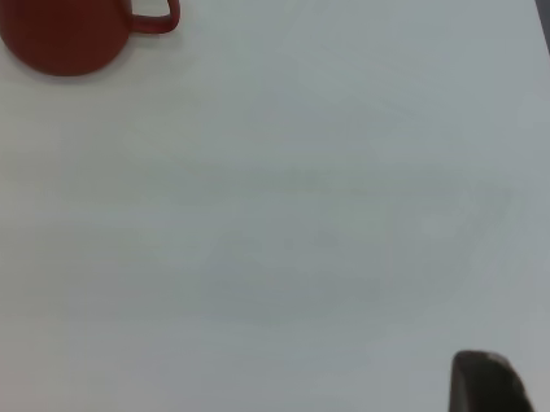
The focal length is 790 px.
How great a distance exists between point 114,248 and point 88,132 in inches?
3.64

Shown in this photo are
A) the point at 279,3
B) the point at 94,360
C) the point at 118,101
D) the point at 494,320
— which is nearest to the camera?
the point at 94,360

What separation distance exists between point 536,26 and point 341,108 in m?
0.193

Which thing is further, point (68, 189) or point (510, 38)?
point (510, 38)

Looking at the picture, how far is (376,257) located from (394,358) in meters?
0.070

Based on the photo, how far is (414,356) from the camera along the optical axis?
19.55 inches

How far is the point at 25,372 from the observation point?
464 mm

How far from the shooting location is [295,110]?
1.906 ft

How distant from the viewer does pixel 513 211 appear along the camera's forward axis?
0.558 m

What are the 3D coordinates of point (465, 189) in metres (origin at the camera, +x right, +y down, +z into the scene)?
(0.135, -0.012, 0.563)

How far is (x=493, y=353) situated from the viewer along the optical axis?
50.4 cm

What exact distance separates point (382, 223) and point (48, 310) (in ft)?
0.738

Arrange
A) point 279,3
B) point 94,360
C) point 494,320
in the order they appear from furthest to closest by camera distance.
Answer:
1. point 279,3
2. point 494,320
3. point 94,360

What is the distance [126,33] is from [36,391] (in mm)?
261

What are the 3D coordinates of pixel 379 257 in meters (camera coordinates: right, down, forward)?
(0.070, 0.034, 0.529)

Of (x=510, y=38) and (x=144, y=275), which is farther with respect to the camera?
(x=510, y=38)

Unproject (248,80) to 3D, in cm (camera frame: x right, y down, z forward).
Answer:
(-2.0, -9.4, 59.0)

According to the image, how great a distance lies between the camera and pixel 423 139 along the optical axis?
0.581 meters

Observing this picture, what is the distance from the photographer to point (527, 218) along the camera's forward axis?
55.7 centimetres

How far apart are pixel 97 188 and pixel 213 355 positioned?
0.140 m

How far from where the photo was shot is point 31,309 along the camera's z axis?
48.4 centimetres

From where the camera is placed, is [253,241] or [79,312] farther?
[253,241]

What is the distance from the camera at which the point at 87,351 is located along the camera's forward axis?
475mm
